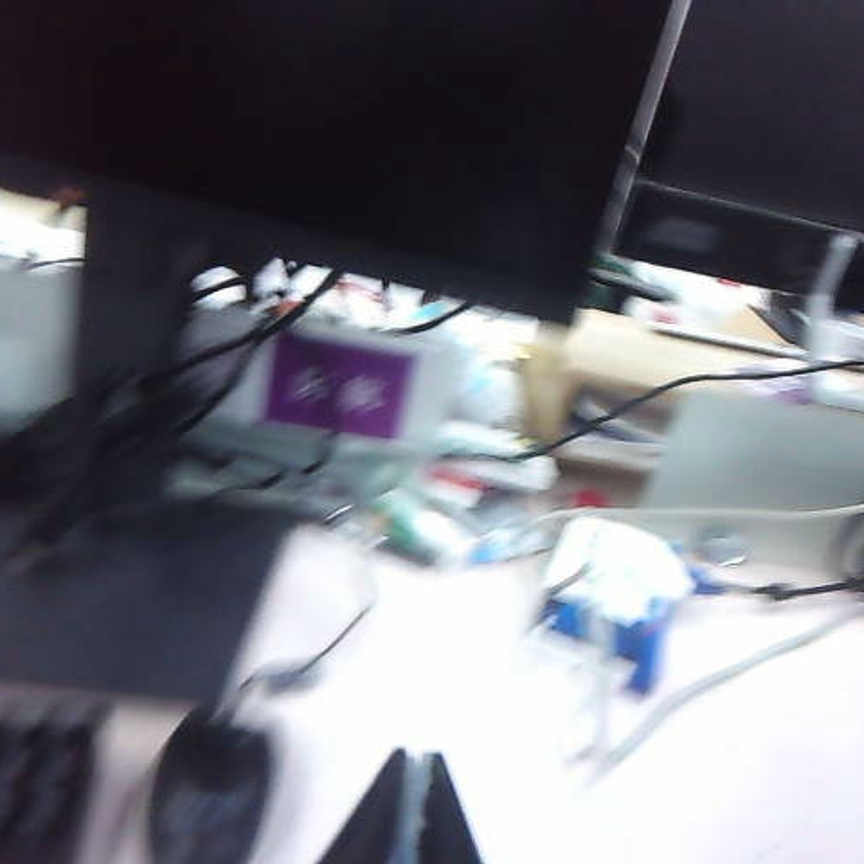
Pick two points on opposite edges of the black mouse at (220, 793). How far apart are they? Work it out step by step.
Real span ≈ 5.6 cm
Opposite edges: (153, 780), (266, 803)
Apparent span = √((266 − 153)² + (803 − 780)²) = 115 px
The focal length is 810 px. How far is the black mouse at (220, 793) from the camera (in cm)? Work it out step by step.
Depth = focal length × real span / apparent span = 810 × 5.6 / 115 = 39.4 cm
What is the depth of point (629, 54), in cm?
39.0
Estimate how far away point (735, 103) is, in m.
0.769
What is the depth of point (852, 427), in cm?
73.5
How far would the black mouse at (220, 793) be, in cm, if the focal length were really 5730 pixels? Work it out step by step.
Depth = focal length × real span / apparent span = 5730 × 5.6 / 115 = 279.0 cm
